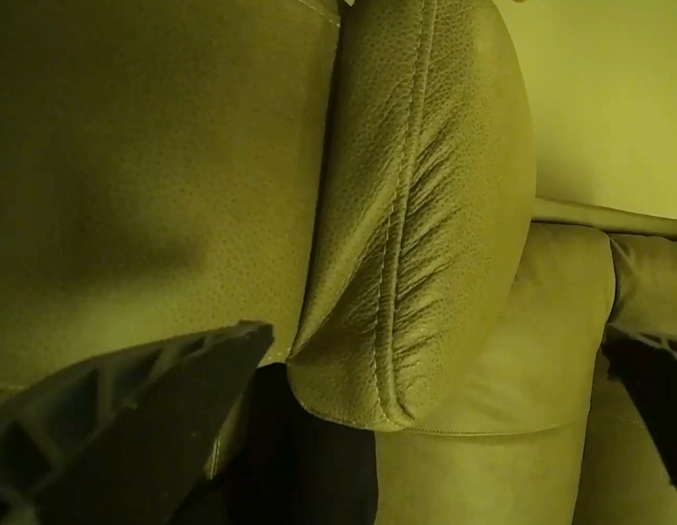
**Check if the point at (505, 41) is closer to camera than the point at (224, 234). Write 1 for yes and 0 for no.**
0

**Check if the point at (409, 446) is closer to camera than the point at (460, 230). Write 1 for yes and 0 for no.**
0

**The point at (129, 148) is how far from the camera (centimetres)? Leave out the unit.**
13.2

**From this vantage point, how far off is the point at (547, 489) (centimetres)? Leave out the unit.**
61.5

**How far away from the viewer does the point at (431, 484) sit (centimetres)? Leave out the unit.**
57.2

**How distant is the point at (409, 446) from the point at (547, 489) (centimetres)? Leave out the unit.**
20.4

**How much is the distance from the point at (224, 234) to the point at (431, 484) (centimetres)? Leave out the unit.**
51.1

